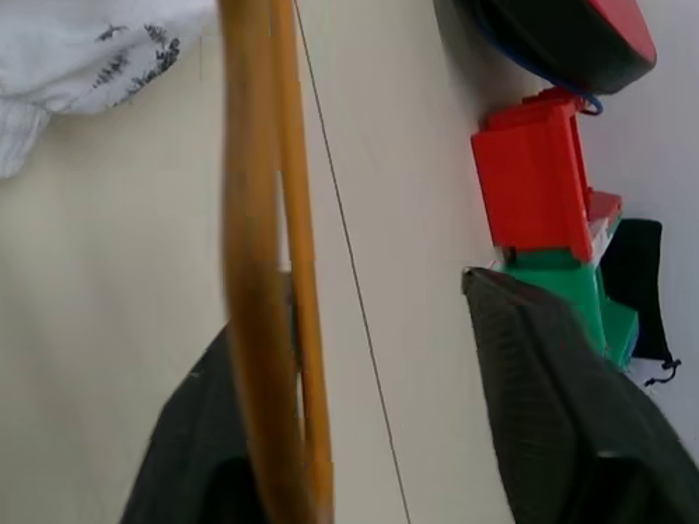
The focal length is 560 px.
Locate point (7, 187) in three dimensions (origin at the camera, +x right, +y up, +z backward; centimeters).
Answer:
(-9.8, 2.1, -15.3)

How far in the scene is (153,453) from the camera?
6.3 centimetres

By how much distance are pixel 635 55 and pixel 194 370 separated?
1.326ft

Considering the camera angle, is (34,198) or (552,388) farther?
(34,198)

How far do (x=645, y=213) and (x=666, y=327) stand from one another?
134 millimetres

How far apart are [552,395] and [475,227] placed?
395 millimetres

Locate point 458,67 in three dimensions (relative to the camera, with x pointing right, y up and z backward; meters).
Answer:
(0.086, 0.153, -0.431)

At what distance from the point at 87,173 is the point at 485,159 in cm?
34.0

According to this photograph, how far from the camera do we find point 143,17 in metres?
0.156

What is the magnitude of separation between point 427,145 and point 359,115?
0.086 meters

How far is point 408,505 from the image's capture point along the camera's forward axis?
0.351m

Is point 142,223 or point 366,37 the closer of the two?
point 142,223

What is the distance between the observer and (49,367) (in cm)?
16.5

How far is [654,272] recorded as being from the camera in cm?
59.8

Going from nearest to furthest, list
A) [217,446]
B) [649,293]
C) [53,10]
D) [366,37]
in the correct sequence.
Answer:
1. [217,446]
2. [53,10]
3. [366,37]
4. [649,293]

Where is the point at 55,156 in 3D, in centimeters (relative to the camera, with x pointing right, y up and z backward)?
(-9.0, 3.2, -16.4)

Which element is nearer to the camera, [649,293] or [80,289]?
[80,289]

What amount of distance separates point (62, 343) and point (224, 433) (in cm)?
13.0

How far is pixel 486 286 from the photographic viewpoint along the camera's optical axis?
90mm

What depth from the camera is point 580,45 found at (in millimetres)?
362

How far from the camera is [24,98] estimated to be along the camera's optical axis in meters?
0.148

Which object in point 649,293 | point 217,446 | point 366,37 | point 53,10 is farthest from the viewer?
point 649,293

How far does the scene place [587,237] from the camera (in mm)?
432
